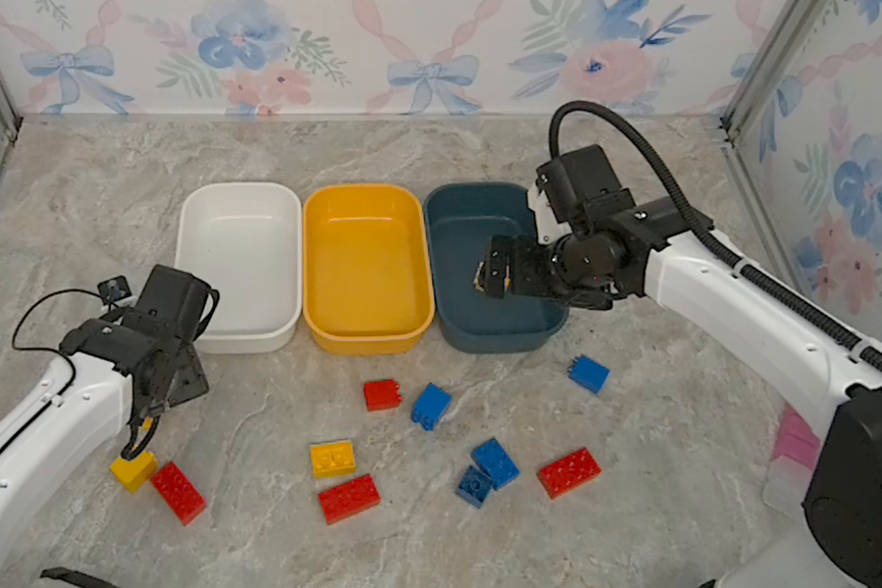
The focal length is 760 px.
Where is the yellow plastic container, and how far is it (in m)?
(368, 255), 1.064 m
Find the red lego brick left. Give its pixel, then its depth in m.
(175, 488), 0.845 m
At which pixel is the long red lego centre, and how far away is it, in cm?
(340, 503), 83.9 cm
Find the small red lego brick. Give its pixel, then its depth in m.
(380, 395), 0.937 m
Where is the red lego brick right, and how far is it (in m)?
(580, 468), 0.862 m
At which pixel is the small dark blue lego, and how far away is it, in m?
(475, 486), 0.848 m
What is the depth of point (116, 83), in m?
1.213
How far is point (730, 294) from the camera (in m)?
0.550
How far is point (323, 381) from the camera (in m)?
0.949
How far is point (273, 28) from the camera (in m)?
1.139
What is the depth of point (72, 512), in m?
0.850
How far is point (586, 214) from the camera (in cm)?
68.8
